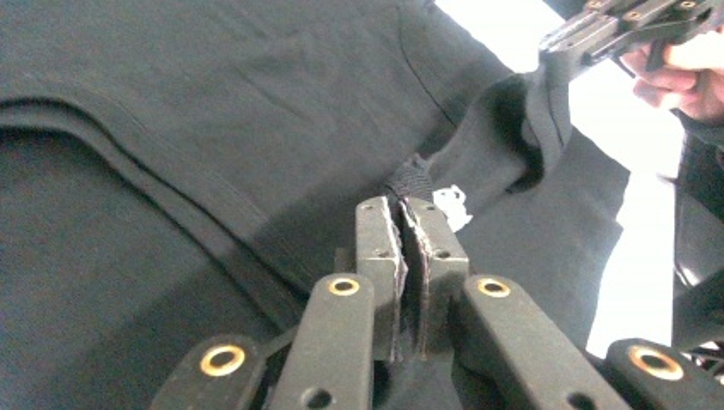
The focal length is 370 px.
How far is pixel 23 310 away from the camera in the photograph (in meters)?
0.109

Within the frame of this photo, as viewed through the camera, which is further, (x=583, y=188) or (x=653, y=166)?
(x=653, y=166)

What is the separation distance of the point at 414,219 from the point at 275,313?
7.0cm

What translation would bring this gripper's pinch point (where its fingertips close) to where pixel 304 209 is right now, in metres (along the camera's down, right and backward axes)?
(-0.004, -0.036, -0.054)

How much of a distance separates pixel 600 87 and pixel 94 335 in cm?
47.2

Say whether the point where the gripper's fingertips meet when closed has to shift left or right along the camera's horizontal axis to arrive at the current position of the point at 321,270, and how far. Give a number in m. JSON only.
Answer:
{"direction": "left", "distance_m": 0.026}

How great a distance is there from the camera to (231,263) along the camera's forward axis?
140mm

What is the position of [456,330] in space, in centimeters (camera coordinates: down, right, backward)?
(2.6, 2.0, -7.5)

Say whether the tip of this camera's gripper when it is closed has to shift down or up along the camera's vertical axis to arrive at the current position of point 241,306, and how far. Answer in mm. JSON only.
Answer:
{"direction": "down", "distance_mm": 31}

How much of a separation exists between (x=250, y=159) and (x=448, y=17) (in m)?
0.251

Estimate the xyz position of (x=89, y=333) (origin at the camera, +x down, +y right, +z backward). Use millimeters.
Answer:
(40, -83, -113)

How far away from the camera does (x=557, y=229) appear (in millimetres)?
238

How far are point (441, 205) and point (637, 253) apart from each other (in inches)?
7.24

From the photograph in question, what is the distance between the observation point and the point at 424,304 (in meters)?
0.081

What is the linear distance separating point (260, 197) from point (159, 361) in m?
0.072

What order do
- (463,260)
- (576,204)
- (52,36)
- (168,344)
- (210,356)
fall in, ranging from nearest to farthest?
1. (210,356)
2. (463,260)
3. (168,344)
4. (52,36)
5. (576,204)

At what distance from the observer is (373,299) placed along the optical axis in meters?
0.069

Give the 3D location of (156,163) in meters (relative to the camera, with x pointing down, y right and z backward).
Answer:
(-0.016, -0.082, -0.148)

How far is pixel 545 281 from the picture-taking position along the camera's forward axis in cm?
20.9

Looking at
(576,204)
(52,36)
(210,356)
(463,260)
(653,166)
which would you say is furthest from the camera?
(653,166)

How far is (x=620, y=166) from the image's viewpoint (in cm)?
32.1

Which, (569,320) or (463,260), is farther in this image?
(569,320)

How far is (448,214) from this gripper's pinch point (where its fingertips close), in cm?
8.0

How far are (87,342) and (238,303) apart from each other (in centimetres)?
4.5

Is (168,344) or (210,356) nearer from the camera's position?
(210,356)

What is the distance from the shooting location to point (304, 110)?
0.197 m

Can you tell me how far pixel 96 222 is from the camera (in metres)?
0.129
